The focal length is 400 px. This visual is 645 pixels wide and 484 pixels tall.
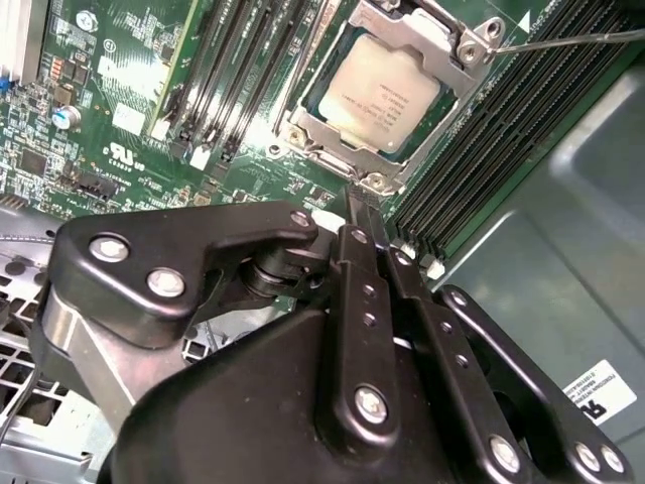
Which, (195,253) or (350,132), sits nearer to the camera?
(195,253)

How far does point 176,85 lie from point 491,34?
0.437ft

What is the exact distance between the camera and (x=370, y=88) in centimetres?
17.2

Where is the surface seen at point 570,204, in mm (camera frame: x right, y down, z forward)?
(112, -16, 177)

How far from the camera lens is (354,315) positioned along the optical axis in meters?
0.084

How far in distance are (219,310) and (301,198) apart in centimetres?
11.7

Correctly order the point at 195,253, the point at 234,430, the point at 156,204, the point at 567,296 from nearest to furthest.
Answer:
the point at 234,430
the point at 195,253
the point at 567,296
the point at 156,204

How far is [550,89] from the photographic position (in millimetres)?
179

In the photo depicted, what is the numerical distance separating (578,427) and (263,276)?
0.083 m

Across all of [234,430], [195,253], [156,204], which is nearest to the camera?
[234,430]

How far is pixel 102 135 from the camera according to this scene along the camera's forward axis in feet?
0.626

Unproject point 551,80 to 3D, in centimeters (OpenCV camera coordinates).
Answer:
(10.3, -7.2, 17.7)

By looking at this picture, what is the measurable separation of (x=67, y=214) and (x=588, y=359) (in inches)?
9.93

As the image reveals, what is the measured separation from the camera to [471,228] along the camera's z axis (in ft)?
0.726

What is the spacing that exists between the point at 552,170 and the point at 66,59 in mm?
230

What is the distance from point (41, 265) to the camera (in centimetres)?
25.3

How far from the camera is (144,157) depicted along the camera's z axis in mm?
198

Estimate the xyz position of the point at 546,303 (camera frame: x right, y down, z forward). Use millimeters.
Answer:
(95, 27, 166)

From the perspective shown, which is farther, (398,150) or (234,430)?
(398,150)

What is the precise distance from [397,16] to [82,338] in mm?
156

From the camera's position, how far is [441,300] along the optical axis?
0.119m

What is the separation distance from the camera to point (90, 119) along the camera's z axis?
0.186 meters

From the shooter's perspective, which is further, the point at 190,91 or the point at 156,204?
the point at 156,204
